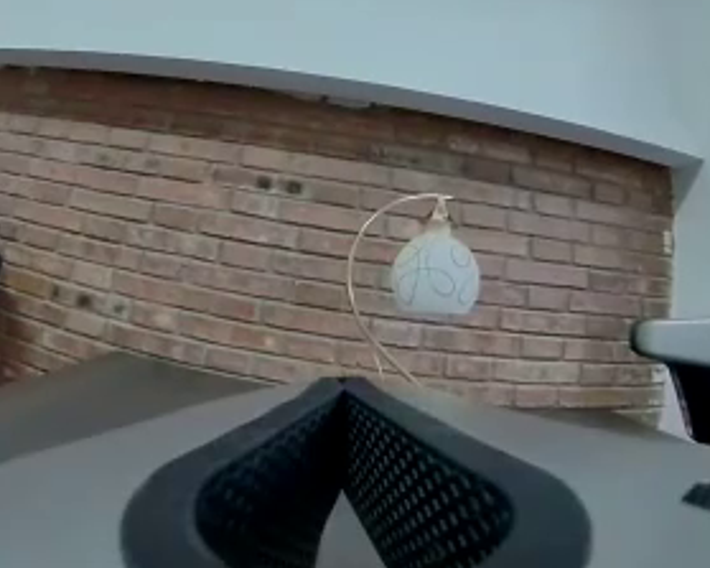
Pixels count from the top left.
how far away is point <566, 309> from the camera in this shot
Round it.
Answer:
93 cm
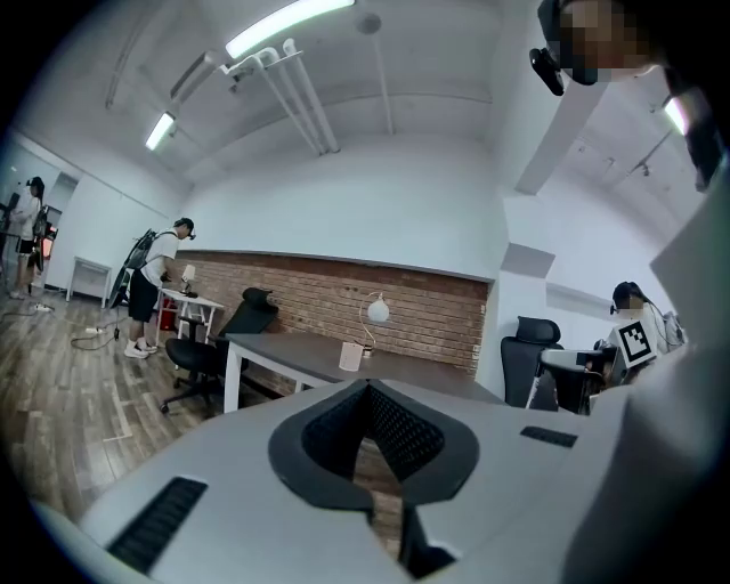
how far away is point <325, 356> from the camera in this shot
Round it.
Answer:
82 cm
